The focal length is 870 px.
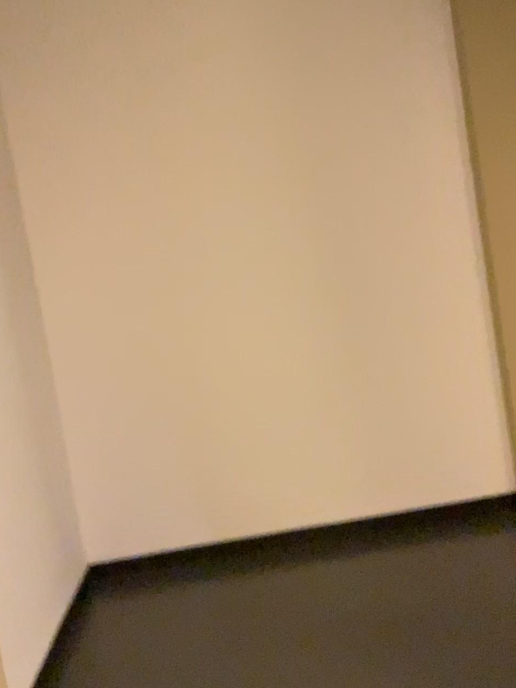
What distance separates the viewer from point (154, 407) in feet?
14.8

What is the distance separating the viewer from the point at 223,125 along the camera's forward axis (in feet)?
14.6

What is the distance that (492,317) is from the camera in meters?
4.50

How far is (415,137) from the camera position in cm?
447

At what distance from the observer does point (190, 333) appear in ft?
14.8

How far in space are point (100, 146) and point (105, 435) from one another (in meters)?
1.48

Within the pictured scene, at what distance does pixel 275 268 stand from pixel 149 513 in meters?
1.43

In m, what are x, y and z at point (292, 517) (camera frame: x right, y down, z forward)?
(0.18, 0.91, 4.59)

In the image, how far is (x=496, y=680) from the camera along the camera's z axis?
2.94 metres

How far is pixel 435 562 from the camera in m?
4.15

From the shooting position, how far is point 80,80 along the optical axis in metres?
4.40

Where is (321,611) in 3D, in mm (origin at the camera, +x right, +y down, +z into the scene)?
(272, 1154, 3777)

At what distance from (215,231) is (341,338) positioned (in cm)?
85

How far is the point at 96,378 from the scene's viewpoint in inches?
177

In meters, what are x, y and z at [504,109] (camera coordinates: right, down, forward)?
(1.24, -1.18, 4.36)

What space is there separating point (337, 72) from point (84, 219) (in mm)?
1490

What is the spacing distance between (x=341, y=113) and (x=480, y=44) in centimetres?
76

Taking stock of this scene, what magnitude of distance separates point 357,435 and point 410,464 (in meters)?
0.32
